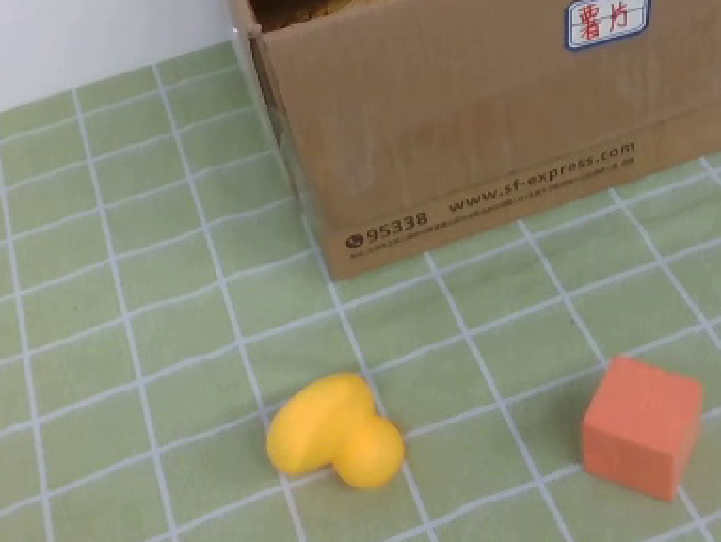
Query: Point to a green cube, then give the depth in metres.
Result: I can't see the green cube here.
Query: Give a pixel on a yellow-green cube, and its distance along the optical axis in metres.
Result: I can't see the yellow-green cube here.
